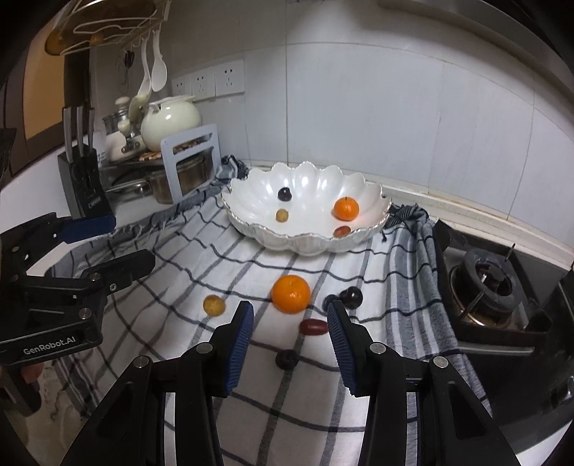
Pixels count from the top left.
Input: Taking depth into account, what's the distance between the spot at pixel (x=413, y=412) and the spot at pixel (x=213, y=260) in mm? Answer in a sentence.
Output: The actual distance between the spot at pixel (x=413, y=412) and the spot at pixel (x=213, y=260) is close to 321 millimetres.
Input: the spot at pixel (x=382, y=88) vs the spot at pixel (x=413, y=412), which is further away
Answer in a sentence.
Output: Of the two, the spot at pixel (x=382, y=88) and the spot at pixel (x=413, y=412), the farther is the spot at pixel (x=382, y=88).
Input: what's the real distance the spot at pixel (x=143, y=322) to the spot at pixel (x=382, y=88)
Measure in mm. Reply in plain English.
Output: Straight-line distance, the spot at pixel (x=143, y=322) to the spot at pixel (x=382, y=88): 567 millimetres.
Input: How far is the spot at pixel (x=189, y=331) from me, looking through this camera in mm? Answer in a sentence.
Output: Judging by eye, the spot at pixel (x=189, y=331) is 222 millimetres from the camera.
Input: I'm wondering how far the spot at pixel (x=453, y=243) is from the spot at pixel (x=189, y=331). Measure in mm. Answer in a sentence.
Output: A straight line from the spot at pixel (x=189, y=331) to the spot at pixel (x=453, y=243) would be 402 millimetres long.
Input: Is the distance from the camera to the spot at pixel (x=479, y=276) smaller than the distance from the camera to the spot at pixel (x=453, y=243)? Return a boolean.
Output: True
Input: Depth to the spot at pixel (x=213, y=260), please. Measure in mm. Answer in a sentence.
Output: The range from the camera to the spot at pixel (x=213, y=260) is 320 millimetres.
